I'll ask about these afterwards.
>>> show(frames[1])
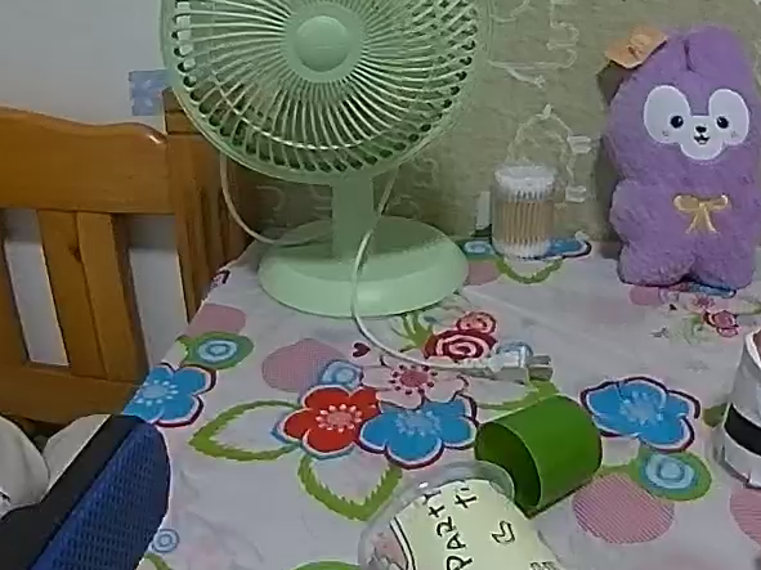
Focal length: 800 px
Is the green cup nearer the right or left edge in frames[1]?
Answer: right
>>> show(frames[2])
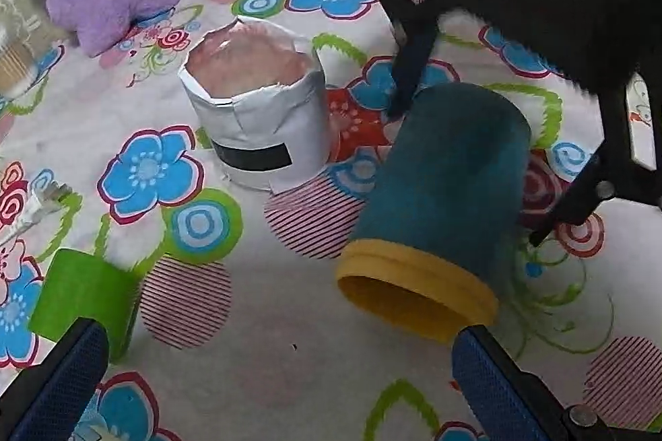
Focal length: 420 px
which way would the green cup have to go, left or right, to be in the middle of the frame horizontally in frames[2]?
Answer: right
